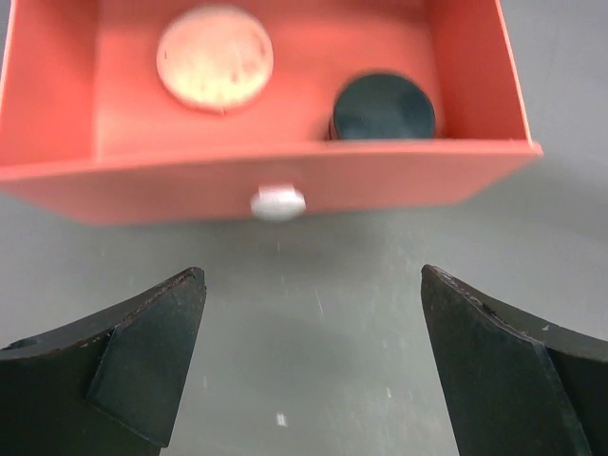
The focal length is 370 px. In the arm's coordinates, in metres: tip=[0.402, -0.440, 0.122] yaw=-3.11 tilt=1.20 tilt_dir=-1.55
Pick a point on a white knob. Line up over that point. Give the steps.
White knob: at (275, 203)
Going straight down, the gripper lands at: (309, 306)
Offset right in the image ≈ -0.014 m
Offset up in the image ≈ 0.024 m
Image right, in the arm's axes = (cos(yaw), sin(yaw)) = (cos(-3.11), sin(-3.11)) = (-1.000, -0.032)
Image up, in the arm's axes = (-sin(yaw), cos(yaw)) = (0.032, -1.000)
Move = offset right × image right + offset up × image up = -0.014 × (-1.000, -0.032) + 0.024 × (0.032, -1.000) = (0.015, -0.024) m
New position = tip + move = (0.402, -0.440) + (0.015, -0.024) = (0.417, -0.464) m
Distance to move = √(0.015² + (-0.024)²) = 0.028 m
Lined up already (within 0.02 m)? 0.028 ≥ 0.02, so no
